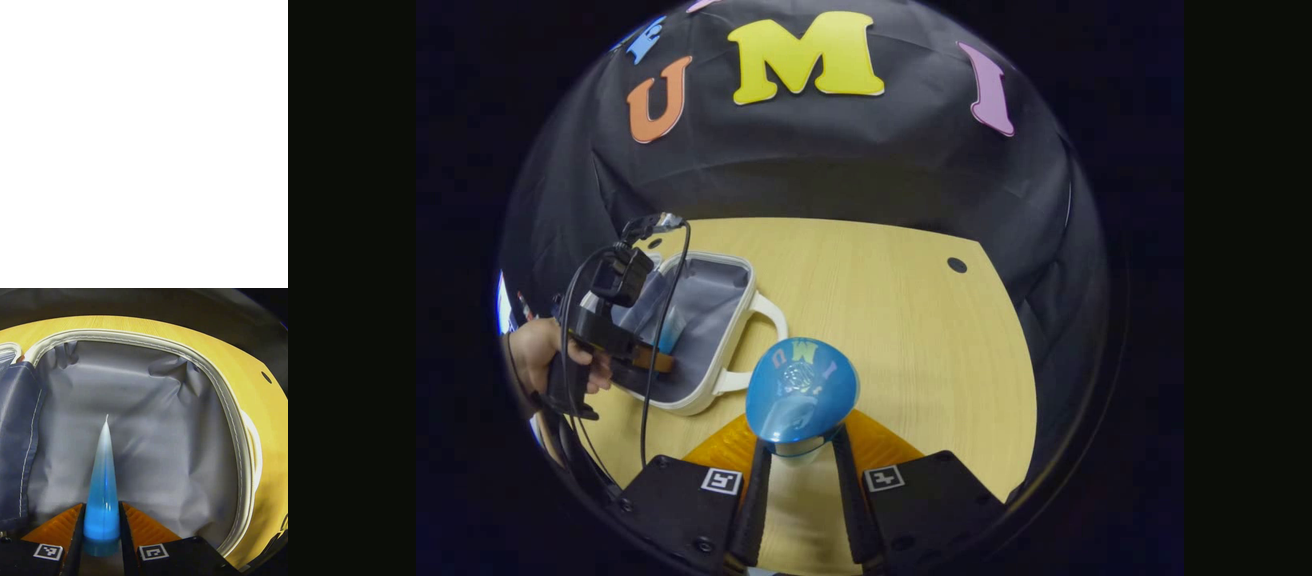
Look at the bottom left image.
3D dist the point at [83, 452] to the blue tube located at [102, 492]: 58mm.
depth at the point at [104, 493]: 113mm.
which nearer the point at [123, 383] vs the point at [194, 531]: The point at [194, 531].
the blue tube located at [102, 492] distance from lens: 113mm.
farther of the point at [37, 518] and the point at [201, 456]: The point at [201, 456].
